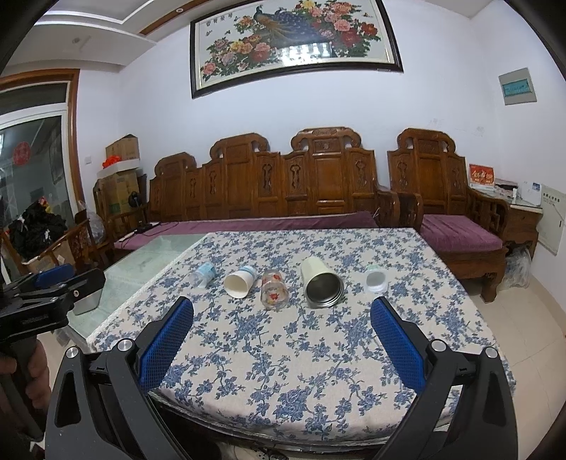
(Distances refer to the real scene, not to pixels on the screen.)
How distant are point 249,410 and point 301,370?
116 millimetres

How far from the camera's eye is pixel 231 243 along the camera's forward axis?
2.997ft

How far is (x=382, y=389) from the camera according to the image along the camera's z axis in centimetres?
25.9

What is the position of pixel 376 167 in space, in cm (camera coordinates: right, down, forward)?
(68.5, -51.5, 142.1)

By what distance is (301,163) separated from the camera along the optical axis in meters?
1.549

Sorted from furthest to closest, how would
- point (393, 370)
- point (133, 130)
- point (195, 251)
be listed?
point (133, 130) → point (195, 251) → point (393, 370)

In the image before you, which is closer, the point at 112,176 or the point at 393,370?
the point at 393,370

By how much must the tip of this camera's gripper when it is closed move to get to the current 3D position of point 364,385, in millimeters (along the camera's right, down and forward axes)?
(133, 201, 145)

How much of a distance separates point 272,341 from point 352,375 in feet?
0.568

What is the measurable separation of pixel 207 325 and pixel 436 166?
1.735m

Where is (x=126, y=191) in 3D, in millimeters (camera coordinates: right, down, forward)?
(-1536, -469, 1726)

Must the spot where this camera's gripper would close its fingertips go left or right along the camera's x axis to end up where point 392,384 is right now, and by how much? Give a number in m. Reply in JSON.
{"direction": "right", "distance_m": 0.180}

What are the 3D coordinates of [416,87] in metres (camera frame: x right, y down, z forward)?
(1.050, -1.177, 1.140)

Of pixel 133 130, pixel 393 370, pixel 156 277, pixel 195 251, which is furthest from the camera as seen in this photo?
pixel 133 130

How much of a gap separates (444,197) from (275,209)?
52.30 inches

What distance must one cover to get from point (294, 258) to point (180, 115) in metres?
1.842

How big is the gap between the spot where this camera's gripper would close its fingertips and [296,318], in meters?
0.359

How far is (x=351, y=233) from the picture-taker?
0.879 meters

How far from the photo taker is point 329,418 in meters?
0.232

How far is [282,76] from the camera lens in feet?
4.496

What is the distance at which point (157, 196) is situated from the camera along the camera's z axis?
1.919 m

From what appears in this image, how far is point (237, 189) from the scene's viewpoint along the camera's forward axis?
1.699 m

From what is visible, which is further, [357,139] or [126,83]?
[126,83]

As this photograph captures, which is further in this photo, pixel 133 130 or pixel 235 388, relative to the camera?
pixel 133 130

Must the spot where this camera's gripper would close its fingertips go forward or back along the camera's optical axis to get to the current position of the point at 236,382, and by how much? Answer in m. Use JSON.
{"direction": "forward", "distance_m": 0.180}

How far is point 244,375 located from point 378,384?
0.230 metres

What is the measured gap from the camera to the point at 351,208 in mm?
1501
